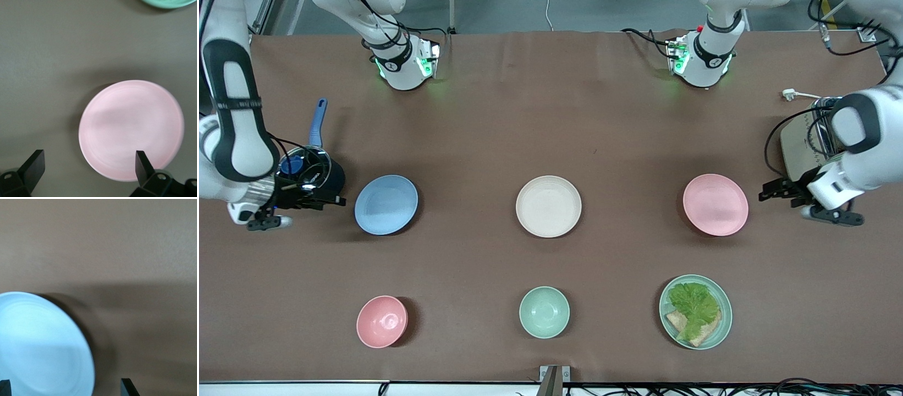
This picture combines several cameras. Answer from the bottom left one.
Question: What's the distance from the claw tips to the blue plate seen at <33, 356>?
[A] 23 cm [B] 13 cm [C] 41 cm [D] 8 cm
Answer: [B]

